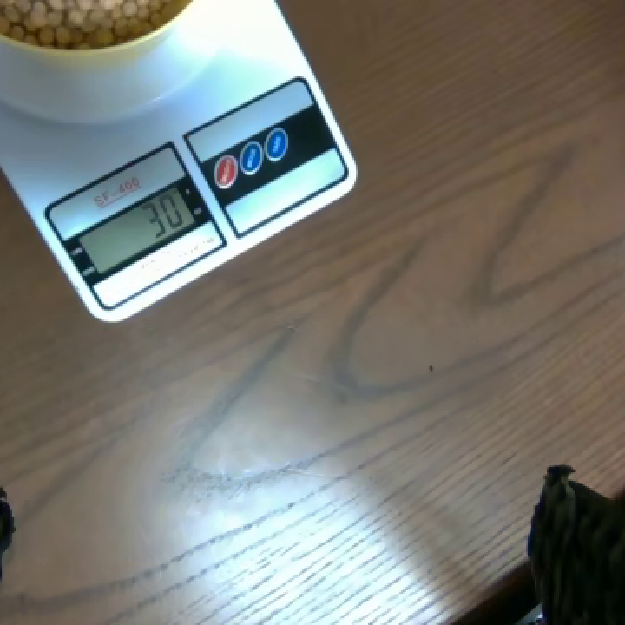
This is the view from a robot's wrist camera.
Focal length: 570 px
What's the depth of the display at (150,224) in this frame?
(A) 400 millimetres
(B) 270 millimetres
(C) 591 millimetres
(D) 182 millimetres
B
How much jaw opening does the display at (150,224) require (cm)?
1.9 centimetres
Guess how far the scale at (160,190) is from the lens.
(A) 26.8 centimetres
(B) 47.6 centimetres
A
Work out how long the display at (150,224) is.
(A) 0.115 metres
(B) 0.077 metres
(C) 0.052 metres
C
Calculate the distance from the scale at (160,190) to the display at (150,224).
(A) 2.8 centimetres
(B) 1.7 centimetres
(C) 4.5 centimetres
B
